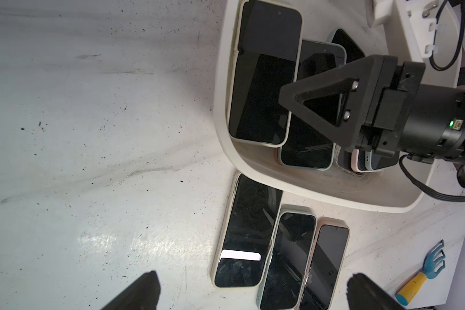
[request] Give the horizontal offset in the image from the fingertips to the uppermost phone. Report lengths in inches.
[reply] right: 0.6 inches
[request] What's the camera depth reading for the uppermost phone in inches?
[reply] 8.6 inches
